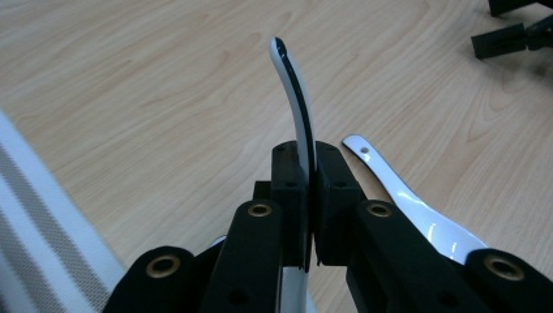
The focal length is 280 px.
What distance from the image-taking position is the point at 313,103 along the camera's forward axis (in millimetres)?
252

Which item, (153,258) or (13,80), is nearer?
(153,258)

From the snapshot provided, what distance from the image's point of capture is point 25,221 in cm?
19.6

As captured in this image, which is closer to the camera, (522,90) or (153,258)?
(153,258)

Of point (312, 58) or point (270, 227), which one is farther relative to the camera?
point (312, 58)

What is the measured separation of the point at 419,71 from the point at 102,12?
34.2 centimetres

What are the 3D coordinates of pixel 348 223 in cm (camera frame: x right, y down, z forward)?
(2.1, 1.9, 8.1)

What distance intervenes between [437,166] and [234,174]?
0.160 meters

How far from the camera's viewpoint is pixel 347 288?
178mm

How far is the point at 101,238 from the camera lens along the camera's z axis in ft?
0.627

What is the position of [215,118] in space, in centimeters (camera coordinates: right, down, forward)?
(-5.2, -3.3, 24.2)

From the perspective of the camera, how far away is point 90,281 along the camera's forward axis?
0.178m

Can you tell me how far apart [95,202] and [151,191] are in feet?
0.131

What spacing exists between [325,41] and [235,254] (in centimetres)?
27.9

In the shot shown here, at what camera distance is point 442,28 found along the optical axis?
30.9 cm

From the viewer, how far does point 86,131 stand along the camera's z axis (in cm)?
23.4

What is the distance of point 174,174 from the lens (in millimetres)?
216
